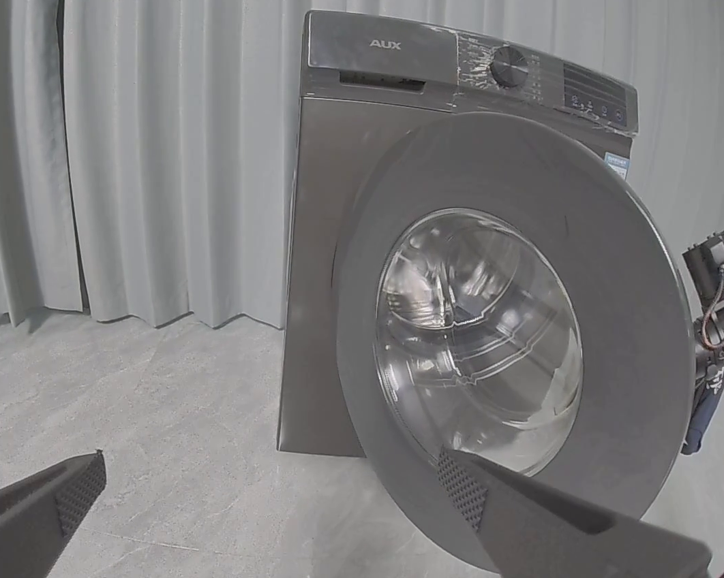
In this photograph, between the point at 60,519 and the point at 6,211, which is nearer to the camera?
the point at 60,519

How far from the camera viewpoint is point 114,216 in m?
0.924

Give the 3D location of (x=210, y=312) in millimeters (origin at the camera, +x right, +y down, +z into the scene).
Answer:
(-495, 80, 1104)

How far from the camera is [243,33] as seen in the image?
32.31 inches

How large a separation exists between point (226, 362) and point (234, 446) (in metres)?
0.323

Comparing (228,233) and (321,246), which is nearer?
(321,246)

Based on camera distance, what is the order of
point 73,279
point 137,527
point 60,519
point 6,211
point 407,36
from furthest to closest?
point 73,279 > point 6,211 > point 137,527 > point 407,36 > point 60,519

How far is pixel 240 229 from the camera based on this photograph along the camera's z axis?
3.519ft

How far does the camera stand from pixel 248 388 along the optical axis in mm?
911

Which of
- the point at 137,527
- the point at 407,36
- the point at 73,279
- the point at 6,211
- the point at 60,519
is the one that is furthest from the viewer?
the point at 73,279

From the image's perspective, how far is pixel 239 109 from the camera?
0.917 meters

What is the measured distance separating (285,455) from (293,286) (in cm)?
41.9

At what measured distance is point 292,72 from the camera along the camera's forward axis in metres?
0.845

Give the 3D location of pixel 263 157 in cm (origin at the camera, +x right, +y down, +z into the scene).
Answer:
(-27.2, -38.3, 96.2)

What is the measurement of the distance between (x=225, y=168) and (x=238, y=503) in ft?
2.869

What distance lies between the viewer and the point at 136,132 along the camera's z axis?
2.647 ft

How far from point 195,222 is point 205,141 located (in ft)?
0.836

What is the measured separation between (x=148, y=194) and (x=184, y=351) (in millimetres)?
499

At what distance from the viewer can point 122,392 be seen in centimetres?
77.3

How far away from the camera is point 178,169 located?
950 millimetres

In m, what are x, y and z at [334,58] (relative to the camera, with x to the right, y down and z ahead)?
(-0.022, -0.305, 0.422)

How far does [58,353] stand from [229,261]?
0.634 meters

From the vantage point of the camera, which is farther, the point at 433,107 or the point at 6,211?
the point at 6,211
